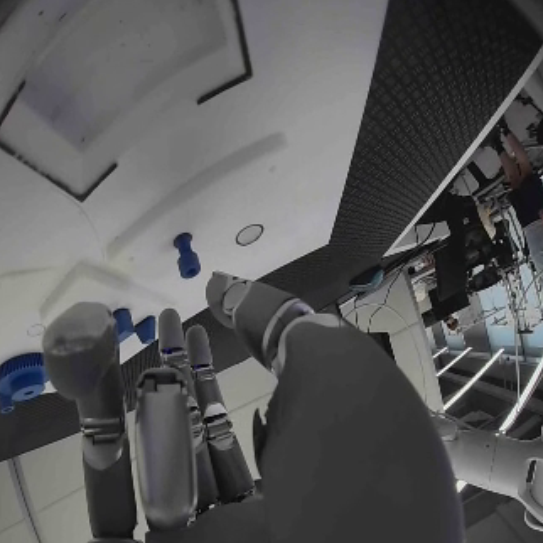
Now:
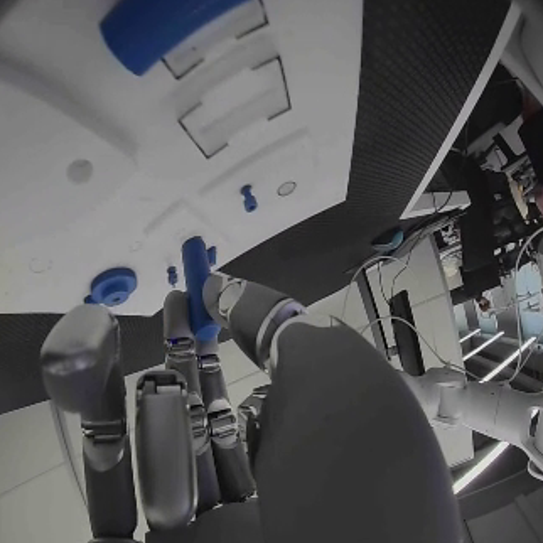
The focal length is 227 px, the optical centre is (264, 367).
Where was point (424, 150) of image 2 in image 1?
[428, 183]
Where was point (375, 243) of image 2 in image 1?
[353, 283]
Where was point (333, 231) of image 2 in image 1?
[309, 277]
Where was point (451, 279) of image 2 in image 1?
[421, 304]
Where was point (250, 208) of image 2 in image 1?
[188, 272]
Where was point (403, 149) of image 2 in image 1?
[407, 180]
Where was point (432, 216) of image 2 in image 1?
[414, 251]
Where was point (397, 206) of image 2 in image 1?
[382, 246]
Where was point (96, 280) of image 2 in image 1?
[2, 370]
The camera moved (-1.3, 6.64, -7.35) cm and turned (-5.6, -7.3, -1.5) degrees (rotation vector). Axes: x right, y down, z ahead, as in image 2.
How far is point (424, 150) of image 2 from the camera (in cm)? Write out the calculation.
Match in image 1: (428, 183)
Lens distortion: too large to triangulate
Estimated depth ≈ 21.7 cm
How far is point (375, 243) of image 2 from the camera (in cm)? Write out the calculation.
Match in image 1: (353, 283)
Lens distortion: too large to triangulate
Estimated depth ≈ 57.7 cm
